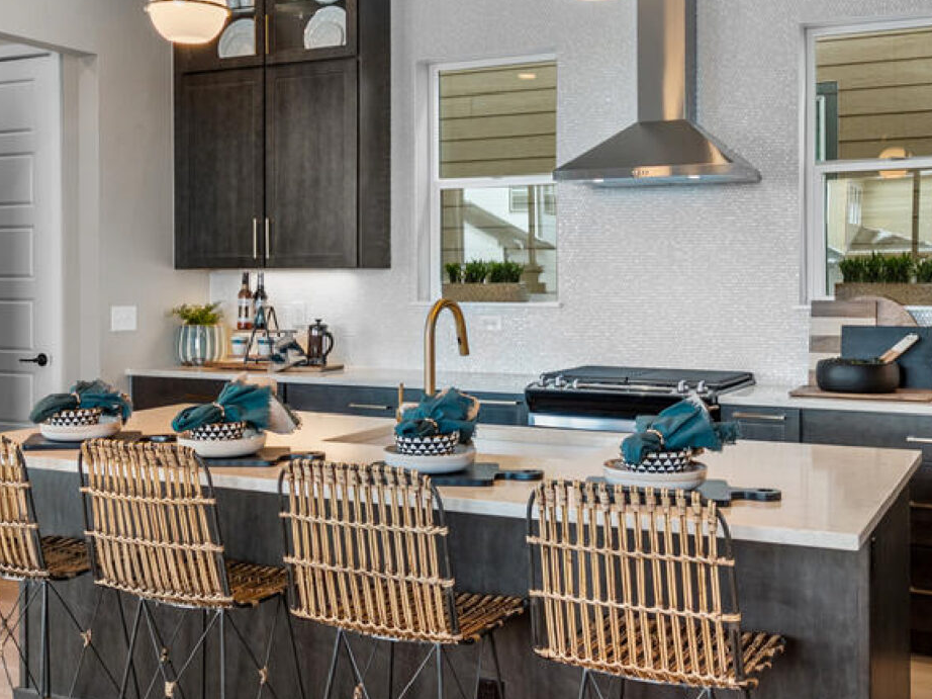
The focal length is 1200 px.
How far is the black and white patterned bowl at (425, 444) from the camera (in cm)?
277.9
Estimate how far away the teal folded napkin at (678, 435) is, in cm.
251.4
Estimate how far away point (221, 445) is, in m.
2.975
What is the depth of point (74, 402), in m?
3.236
